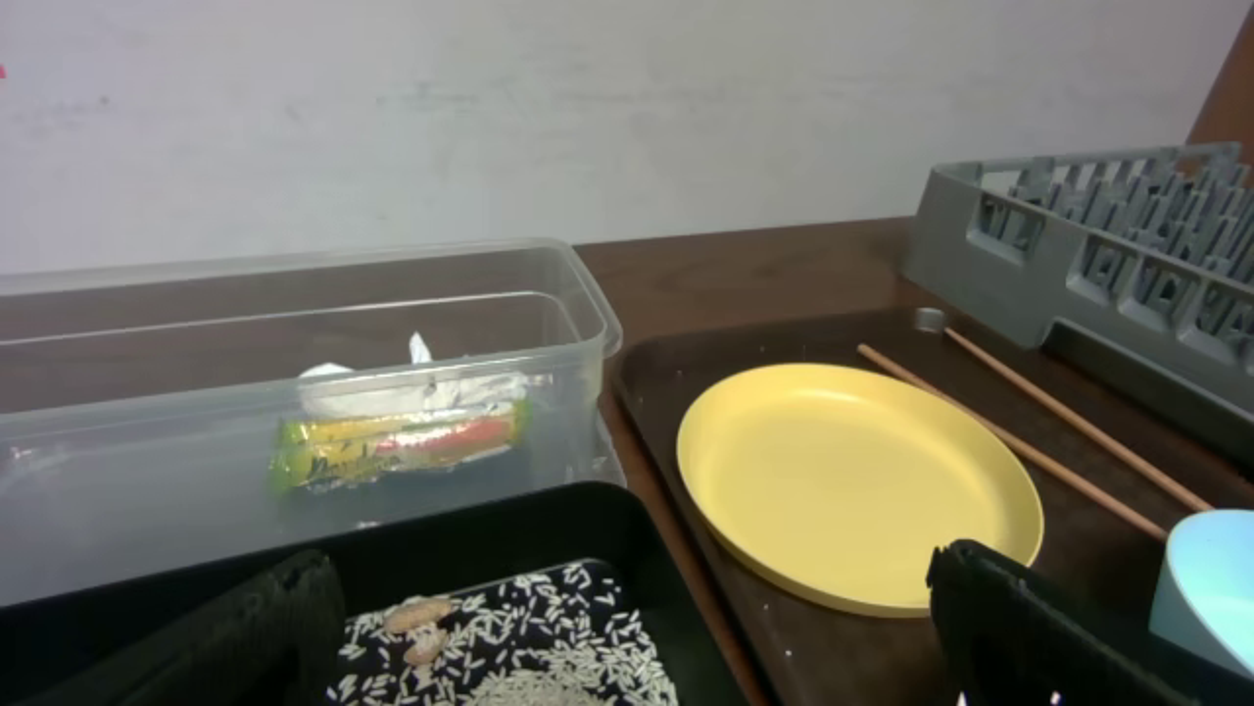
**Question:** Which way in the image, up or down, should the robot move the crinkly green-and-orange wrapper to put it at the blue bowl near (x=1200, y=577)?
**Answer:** down

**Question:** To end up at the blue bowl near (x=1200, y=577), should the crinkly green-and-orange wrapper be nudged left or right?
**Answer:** right

